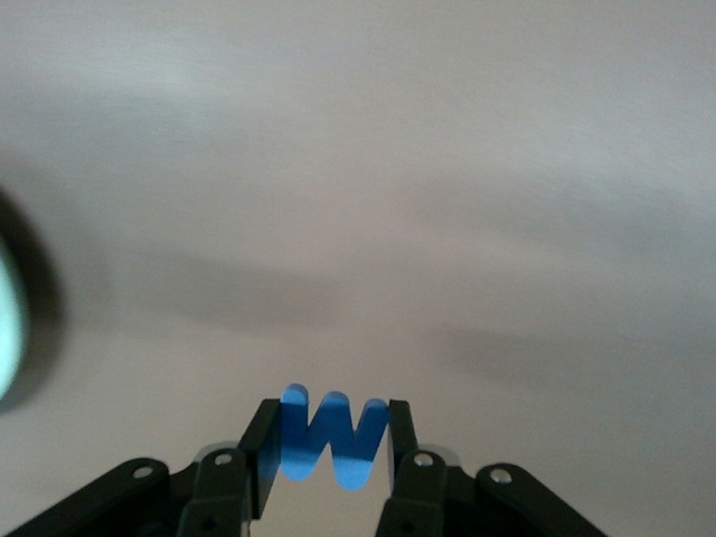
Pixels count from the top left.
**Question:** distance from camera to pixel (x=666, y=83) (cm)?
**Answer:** 22.9 centimeters

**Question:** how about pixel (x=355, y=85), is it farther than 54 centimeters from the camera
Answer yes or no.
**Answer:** no

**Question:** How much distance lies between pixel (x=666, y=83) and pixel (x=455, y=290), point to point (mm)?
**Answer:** 157 millimeters

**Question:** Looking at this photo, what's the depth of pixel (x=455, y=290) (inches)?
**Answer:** 10.5 inches

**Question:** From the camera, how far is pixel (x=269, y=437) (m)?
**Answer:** 0.141 meters

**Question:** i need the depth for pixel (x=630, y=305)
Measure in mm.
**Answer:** 262 millimeters

